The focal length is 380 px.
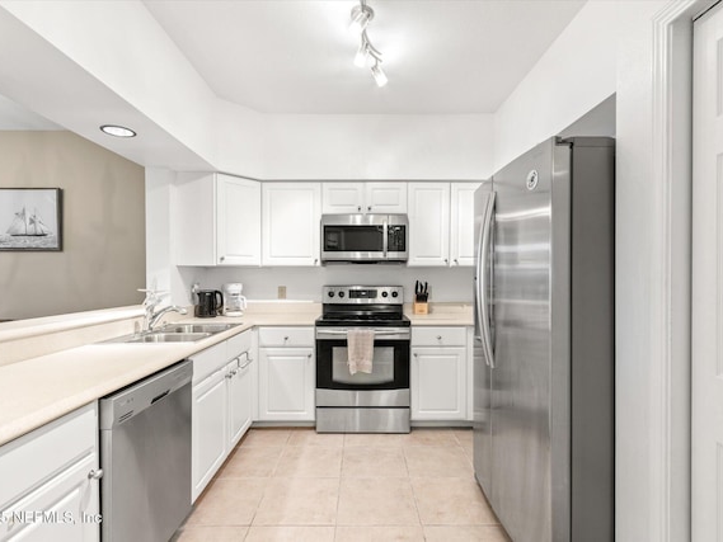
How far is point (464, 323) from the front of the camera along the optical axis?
3079 mm

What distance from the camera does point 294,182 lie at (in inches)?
134

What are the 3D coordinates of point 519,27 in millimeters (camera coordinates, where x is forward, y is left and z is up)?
(2126, -884, 1368)

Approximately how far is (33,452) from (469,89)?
10.3ft

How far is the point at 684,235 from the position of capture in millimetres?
1212

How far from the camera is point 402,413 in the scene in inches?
119

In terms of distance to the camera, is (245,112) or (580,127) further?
(245,112)

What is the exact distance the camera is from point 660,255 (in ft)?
4.03

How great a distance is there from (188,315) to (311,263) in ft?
3.68

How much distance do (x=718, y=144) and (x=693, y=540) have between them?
1.23 meters

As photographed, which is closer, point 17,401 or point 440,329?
point 17,401

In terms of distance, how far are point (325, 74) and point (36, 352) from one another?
231 cm

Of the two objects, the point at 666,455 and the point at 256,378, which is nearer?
the point at 666,455

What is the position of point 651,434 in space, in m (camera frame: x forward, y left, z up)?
(1.24, -0.96, -0.54)

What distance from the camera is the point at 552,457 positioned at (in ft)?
4.40

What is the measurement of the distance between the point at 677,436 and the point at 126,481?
6.14ft

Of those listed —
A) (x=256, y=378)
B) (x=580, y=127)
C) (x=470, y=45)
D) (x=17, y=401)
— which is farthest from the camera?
(x=256, y=378)

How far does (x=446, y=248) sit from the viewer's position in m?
3.36

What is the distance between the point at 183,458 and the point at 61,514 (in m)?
0.73

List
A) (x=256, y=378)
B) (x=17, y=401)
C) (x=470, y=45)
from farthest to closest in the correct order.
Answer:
1. (x=256, y=378)
2. (x=470, y=45)
3. (x=17, y=401)

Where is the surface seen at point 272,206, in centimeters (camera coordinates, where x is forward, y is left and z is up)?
(340, 79, 57)

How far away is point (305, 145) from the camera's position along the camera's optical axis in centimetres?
338

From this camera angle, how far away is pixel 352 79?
275 centimetres
